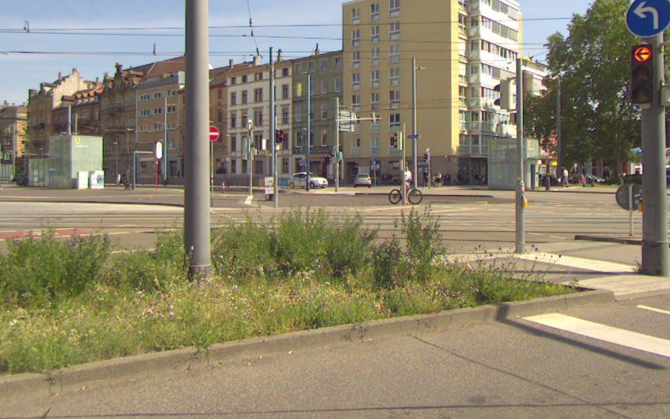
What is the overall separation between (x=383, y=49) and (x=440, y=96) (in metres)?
9.95

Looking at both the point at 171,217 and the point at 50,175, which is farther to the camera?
the point at 50,175

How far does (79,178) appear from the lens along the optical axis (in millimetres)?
44761

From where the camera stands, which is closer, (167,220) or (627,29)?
(167,220)

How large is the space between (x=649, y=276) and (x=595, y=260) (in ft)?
4.64

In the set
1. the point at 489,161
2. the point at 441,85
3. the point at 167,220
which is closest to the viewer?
the point at 167,220

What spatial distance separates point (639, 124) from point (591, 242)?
201 ft

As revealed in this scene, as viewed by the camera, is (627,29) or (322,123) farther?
(322,123)

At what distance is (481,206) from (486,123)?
165 feet

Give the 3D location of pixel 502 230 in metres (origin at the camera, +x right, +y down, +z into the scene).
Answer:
(3.96, 0.47, 14.10)

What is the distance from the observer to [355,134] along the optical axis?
243ft

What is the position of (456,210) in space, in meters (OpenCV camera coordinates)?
(4.18, 0.01, 20.43)

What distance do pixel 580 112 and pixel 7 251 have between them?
66404 mm

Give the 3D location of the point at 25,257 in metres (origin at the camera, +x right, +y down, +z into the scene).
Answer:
(-3.41, 0.51, 6.23)

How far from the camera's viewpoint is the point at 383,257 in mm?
7688

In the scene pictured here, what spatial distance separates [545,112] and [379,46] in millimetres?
20875

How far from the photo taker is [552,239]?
1249cm

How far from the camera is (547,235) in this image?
1332 centimetres

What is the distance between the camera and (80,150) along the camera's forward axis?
45597 millimetres

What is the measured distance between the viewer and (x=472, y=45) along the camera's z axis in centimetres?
6820

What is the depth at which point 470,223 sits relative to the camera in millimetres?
15434

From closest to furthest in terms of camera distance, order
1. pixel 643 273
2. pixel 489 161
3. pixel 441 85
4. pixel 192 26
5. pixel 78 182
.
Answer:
pixel 192 26 < pixel 643 273 < pixel 78 182 < pixel 489 161 < pixel 441 85

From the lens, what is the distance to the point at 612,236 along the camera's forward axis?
12745 mm
